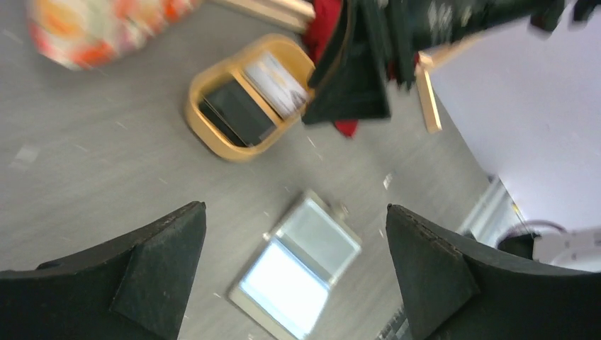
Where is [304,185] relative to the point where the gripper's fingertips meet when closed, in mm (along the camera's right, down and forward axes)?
(8, 1, 258)

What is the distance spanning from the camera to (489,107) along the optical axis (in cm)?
62.5

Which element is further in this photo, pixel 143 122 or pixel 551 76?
pixel 551 76

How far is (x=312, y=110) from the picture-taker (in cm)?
26.4

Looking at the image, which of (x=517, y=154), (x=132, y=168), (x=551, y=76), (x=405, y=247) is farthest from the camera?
(x=517, y=154)

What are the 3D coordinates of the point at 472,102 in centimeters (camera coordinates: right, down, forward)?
(36.3, -14.7, 64.2)

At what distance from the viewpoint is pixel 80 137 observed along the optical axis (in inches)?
11.50

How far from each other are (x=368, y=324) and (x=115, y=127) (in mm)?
377

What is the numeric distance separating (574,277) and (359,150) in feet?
1.440

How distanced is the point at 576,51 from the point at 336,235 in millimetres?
515

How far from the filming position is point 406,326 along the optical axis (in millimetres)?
422

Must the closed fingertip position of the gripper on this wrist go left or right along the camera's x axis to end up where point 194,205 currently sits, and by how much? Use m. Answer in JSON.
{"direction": "left", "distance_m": 0.045}

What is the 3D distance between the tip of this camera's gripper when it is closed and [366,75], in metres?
0.135

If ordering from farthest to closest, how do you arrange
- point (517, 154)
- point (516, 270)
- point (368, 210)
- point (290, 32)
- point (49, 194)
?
1. point (517, 154)
2. point (290, 32)
3. point (368, 210)
4. point (49, 194)
5. point (516, 270)

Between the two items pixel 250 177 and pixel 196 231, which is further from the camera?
pixel 250 177

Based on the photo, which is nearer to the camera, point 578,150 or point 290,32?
point 290,32

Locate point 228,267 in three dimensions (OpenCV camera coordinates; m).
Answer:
(-0.076, 0.101, 0.325)

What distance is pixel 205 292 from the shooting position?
1.004 feet

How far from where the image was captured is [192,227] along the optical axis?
0.426 feet

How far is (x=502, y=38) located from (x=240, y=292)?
624mm

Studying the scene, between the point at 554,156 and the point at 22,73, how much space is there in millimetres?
818

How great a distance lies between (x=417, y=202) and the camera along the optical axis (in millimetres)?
513

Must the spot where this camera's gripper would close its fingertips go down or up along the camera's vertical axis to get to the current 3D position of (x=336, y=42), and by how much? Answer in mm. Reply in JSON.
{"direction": "up", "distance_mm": 143}

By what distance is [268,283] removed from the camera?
33.6 centimetres

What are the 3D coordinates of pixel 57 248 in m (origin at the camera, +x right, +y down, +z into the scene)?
(-0.207, 0.065, 0.258)

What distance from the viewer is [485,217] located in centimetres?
60.2
